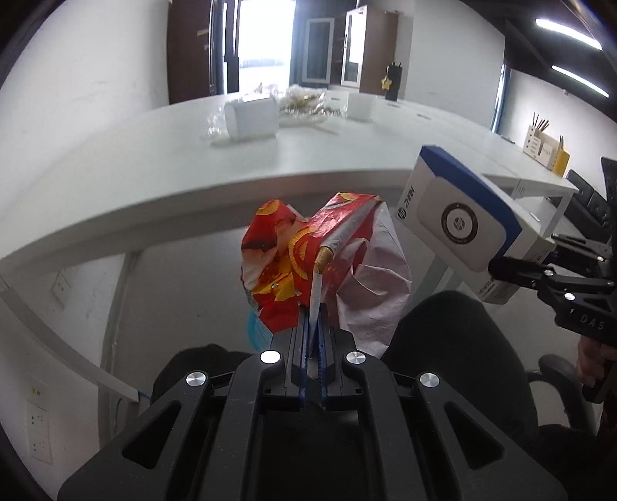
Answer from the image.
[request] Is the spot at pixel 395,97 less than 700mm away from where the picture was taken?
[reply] no
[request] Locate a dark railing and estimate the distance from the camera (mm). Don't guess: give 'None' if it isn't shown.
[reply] None
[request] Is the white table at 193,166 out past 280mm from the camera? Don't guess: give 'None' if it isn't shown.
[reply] no
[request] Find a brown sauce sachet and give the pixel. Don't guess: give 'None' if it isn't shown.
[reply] None
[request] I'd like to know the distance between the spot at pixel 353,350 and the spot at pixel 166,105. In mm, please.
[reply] 2646mm
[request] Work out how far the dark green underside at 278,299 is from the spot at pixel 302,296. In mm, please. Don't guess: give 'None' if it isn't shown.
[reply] None
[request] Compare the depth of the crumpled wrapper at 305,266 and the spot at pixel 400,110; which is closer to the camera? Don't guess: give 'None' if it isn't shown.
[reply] the crumpled wrapper at 305,266
